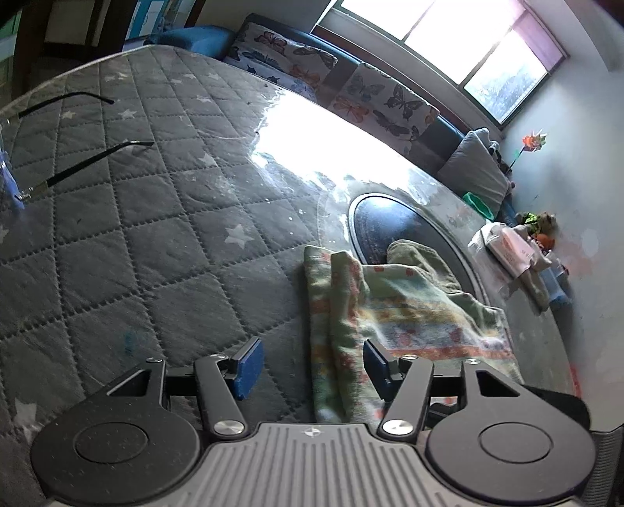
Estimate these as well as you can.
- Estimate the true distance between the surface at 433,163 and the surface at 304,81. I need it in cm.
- 106.8 centimeters.
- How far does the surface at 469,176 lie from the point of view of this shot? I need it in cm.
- 180.0 centimeters.
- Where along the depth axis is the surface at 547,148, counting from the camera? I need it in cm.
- 176.5 centimeters.
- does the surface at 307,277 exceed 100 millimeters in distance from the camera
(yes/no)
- Yes.
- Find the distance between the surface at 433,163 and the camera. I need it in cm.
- 186.7 centimeters.
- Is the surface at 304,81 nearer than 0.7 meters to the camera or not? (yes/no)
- No.
